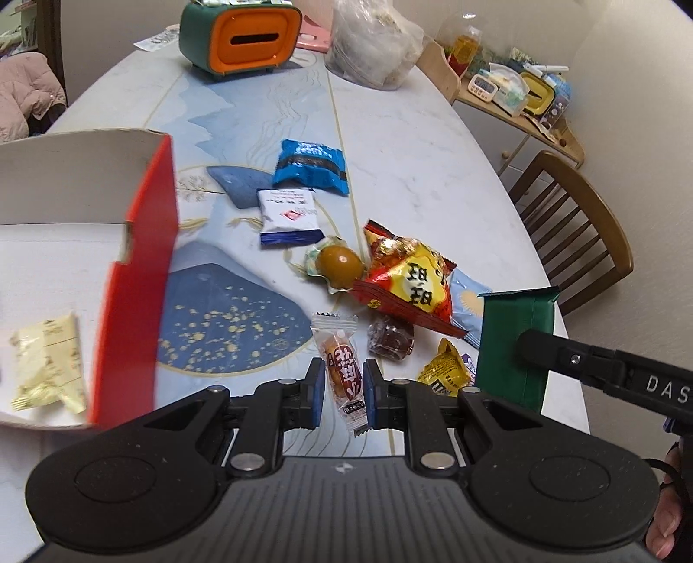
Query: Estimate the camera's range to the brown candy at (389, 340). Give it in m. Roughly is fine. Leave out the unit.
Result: 0.27
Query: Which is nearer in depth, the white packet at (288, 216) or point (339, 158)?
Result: white packet at (288, 216)
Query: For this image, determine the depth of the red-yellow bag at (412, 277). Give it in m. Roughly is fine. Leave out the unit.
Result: 0.26
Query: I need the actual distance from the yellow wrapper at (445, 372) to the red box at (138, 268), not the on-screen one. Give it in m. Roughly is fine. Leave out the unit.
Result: 0.24
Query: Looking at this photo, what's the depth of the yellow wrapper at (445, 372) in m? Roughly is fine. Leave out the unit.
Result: 0.26
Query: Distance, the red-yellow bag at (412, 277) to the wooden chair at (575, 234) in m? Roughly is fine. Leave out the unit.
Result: 0.86
